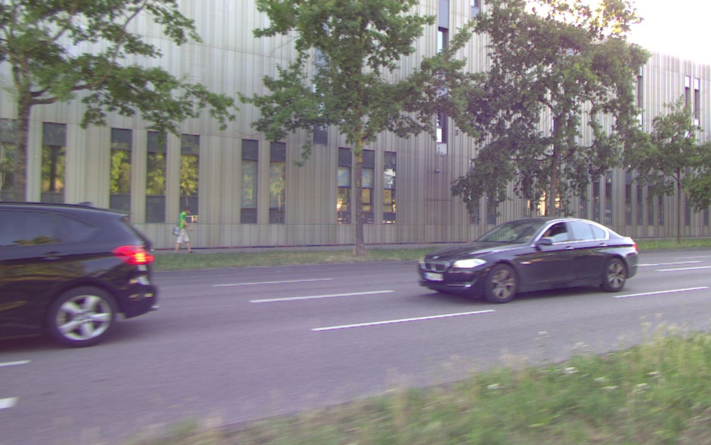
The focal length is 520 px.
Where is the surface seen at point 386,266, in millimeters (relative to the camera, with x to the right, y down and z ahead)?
(958, 1248, 15427)

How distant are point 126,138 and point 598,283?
18562 millimetres

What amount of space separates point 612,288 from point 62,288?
30.2ft

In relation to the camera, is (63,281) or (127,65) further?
(127,65)

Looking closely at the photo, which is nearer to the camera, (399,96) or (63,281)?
(63,281)

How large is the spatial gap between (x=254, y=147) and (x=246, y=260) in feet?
30.3

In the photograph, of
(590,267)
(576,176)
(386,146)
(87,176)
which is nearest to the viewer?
(590,267)

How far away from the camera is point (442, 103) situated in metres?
20.2

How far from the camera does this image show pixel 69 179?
20.7 metres

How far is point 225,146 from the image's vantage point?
23.2 meters

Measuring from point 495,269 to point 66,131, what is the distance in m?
18.4

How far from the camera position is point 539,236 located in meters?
9.33

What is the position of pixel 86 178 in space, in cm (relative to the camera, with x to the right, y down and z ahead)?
(-1042, -169, 2095)

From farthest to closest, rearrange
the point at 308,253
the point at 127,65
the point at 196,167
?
the point at 196,167 → the point at 308,253 → the point at 127,65

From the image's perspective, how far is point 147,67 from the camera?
49.8 feet

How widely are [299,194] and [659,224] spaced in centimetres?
2886

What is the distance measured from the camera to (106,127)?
21.2m

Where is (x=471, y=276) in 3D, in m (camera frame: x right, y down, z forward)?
(2.00, 0.90, 8.77)

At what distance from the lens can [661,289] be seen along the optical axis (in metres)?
9.66

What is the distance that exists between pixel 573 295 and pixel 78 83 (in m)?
16.3

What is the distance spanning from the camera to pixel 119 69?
49.0 feet

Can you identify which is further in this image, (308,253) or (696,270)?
(308,253)

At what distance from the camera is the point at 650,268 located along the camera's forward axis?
1369 centimetres
